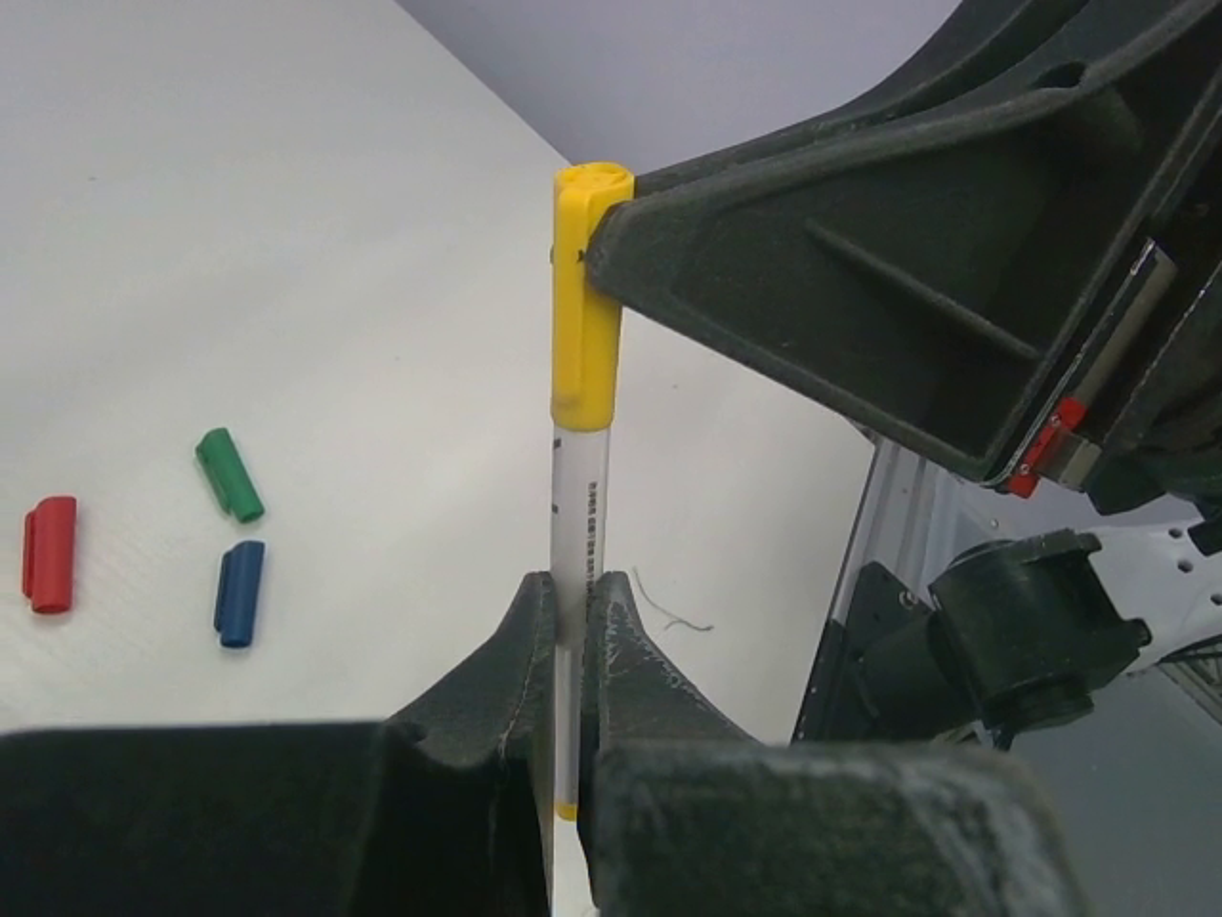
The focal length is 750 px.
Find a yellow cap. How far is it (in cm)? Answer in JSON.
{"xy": [583, 314], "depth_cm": 11.7}
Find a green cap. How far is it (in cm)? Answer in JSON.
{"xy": [218, 457], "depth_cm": 30.5}
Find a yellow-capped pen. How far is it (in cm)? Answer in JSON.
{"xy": [592, 190], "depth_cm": 10.9}
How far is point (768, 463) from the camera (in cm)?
53.7
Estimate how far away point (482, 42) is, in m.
0.63
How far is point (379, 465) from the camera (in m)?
0.36
